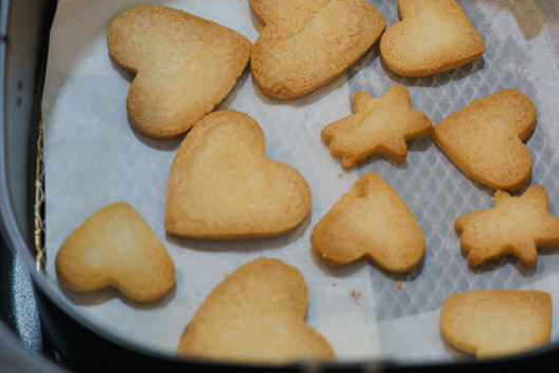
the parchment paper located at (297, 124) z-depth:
42 cm
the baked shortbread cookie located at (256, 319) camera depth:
38 cm
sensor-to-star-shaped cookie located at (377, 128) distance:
41 cm
